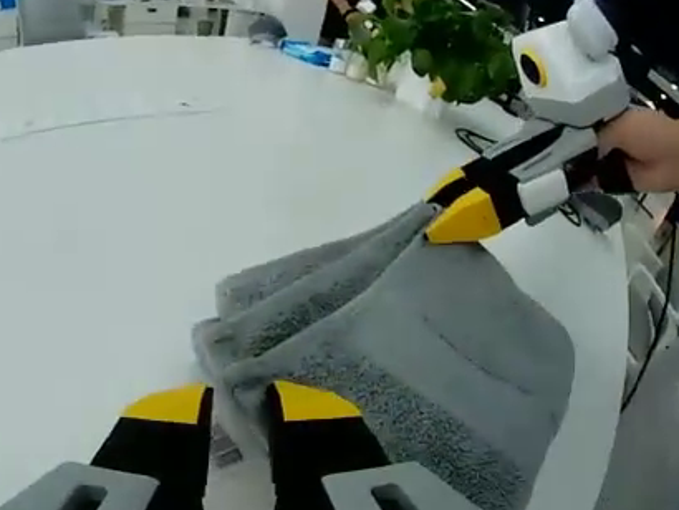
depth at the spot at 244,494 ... 12 cm.
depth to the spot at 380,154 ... 44 cm.
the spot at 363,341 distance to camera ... 15 cm.
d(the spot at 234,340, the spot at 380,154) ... 35 cm.
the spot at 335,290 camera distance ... 17 cm.
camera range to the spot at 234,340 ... 14 cm.
